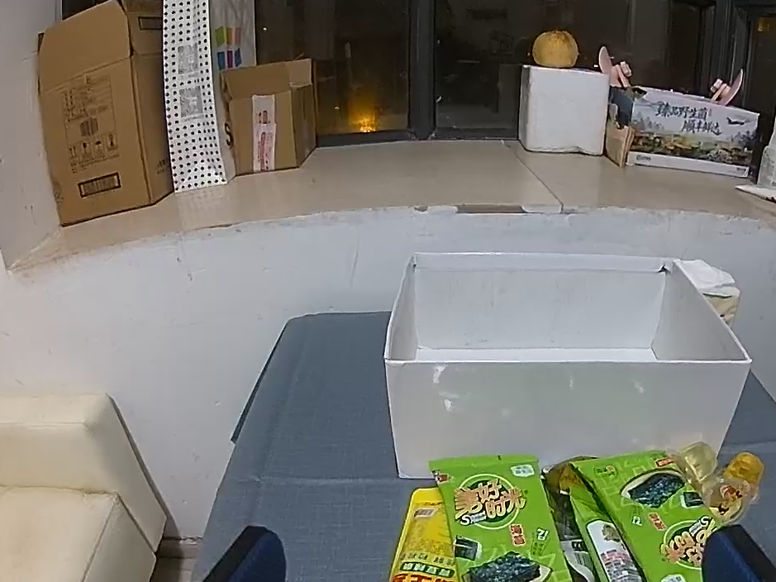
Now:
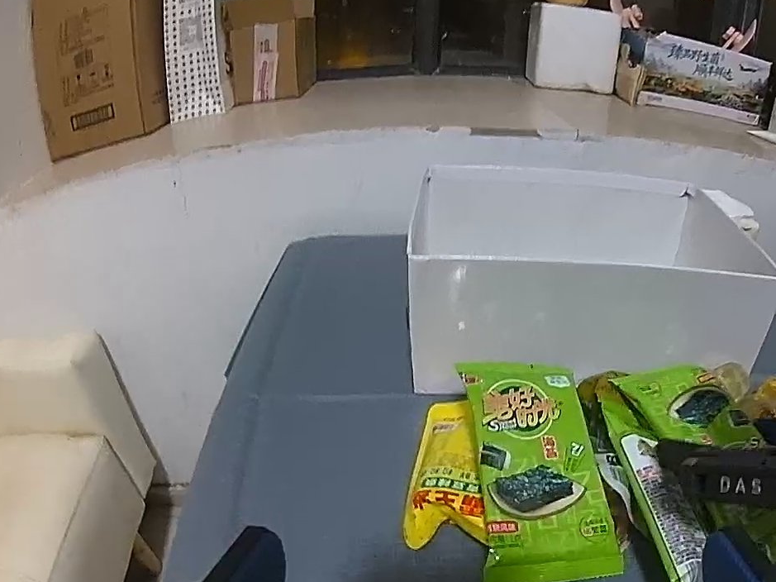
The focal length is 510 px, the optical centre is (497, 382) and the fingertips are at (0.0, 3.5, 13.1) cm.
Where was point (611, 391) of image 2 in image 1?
[574, 476]
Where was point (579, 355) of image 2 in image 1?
[548, 442]
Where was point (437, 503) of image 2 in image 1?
out of view
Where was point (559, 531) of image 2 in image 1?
out of view
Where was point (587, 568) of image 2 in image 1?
out of view
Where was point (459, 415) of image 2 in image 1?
[438, 500]
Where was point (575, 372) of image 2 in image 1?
[542, 459]
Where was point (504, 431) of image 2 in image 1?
[474, 524]
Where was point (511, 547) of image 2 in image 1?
out of view
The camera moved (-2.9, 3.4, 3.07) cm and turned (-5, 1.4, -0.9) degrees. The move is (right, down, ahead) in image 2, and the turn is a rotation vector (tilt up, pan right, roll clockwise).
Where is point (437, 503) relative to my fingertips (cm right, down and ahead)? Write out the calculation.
Match in image 1: out of view, so can't triangulate
Depth by eye ≈ 29.1 cm
Right of the camera ≈ -3.5 cm
Down from the camera ≈ 7.1 cm
From the fingertips = (right, down, depth) - fingertips = (-3.5, 7.1, 29.1) - (0.0, 3.5, 13.1) = (-3.5, 3.6, 16.0) cm
Between the fingers? no
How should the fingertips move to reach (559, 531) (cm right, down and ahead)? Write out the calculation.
Match in image 1: out of view, so can't triangulate
Depth by eye ≈ 26.0 cm
Right of the camera ≈ 3.3 cm
Down from the camera ≈ 7.9 cm
From the fingertips = (right, down, depth) - fingertips = (3.3, 7.9, 26.0) - (0.0, 3.5, 13.1) = (3.3, 4.4, 12.9) cm
Between the fingers? no
